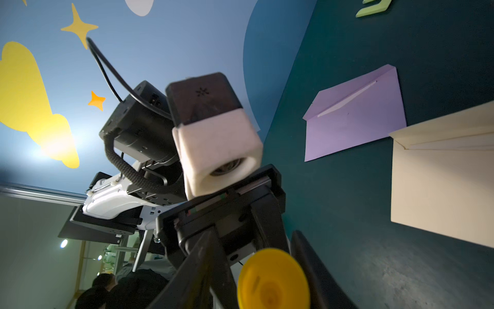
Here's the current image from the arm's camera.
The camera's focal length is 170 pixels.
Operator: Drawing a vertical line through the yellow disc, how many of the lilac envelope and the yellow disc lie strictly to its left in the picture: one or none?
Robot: none
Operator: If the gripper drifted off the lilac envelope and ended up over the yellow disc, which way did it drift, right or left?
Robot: left
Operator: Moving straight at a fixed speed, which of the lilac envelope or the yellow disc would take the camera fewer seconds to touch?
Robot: the yellow disc
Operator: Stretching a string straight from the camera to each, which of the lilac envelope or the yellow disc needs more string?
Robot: the lilac envelope
